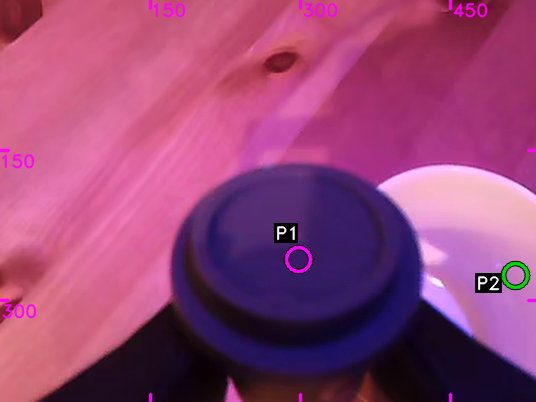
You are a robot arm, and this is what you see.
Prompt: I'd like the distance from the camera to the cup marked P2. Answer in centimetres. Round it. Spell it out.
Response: Twenty-three centimetres.

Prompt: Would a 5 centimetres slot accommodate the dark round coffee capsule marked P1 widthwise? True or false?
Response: True.

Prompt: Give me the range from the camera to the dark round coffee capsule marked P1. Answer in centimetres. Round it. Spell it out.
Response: Eight centimetres.

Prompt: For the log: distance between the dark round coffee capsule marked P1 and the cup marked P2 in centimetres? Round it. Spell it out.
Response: Seventeen centimetres.

